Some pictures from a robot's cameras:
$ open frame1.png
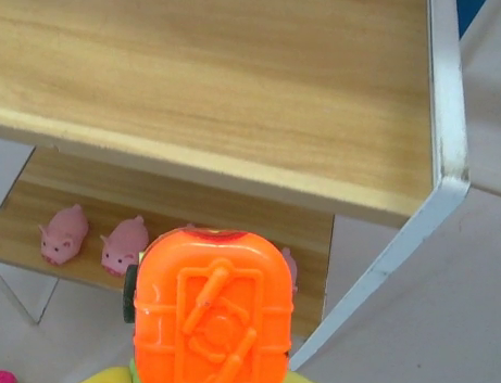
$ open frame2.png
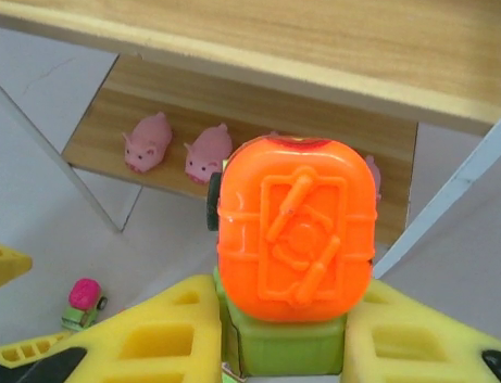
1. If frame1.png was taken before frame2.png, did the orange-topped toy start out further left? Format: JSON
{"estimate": "yes"}
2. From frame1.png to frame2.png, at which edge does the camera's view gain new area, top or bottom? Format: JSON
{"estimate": "bottom"}
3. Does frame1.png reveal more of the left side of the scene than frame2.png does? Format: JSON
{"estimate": "no"}
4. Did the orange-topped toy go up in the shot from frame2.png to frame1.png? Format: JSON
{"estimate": "no"}
